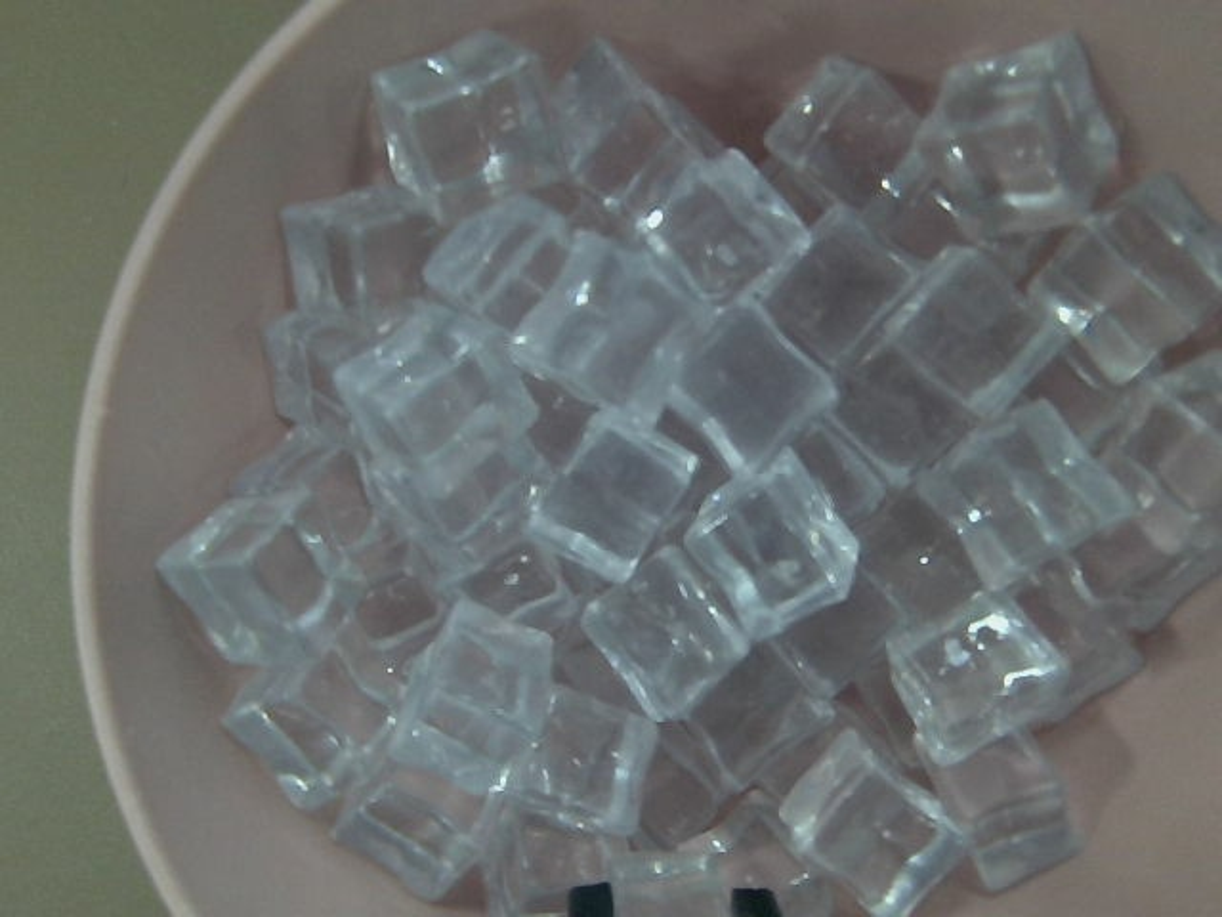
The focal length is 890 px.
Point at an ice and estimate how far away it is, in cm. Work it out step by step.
Pixel: (464, 113)
Opposite edges: (390, 154), (545, 94)
Apparent span = √((545 − 390)² + (154 − 94)²) = 166 px
Real span ≈ 2.8 cm
Depth = focal length × real span ÷ apparent span = 890 × 2.8 ÷ 166 = 15.0 cm
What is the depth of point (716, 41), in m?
0.157
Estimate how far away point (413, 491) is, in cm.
15.6
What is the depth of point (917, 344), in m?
0.153
